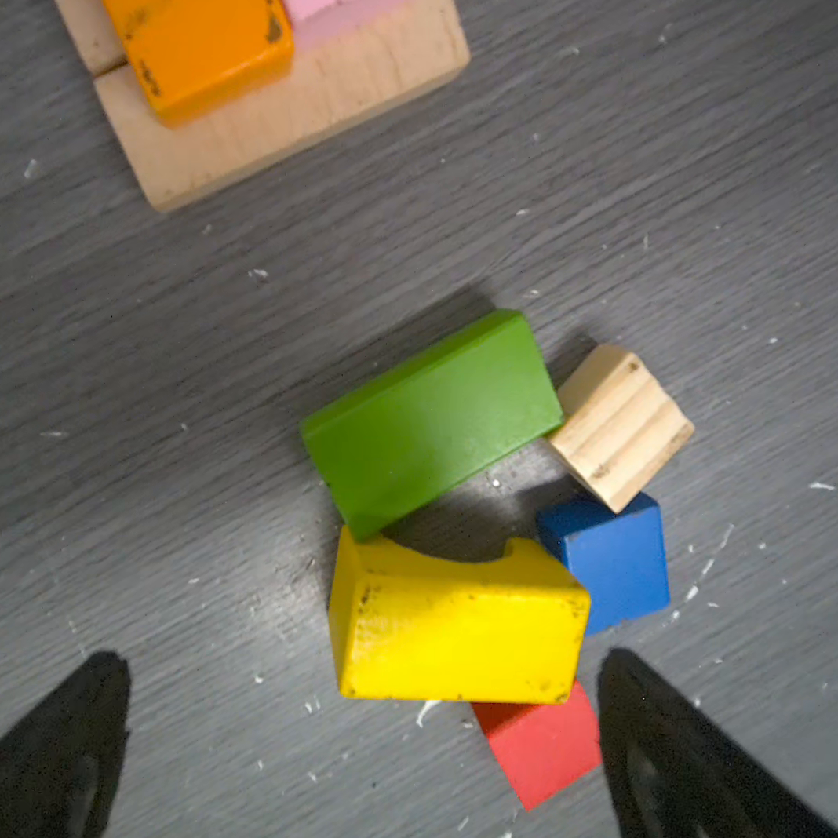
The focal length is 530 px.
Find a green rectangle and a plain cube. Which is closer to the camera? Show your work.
Green rectangle: at (413, 432), depth ≈ 12.8 cm
Plain cube: at (544, 740), depth ≈ 15.1 cm
Compare the depths: 12.8 < 15.1
Closer: green rectangle
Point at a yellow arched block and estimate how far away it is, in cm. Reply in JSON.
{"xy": [440, 628], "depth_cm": 12.5}
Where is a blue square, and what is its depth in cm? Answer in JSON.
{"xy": [607, 547], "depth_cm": 14.3}
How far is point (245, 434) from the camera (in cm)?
13.6
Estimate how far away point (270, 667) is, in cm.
14.9
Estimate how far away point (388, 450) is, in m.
0.128
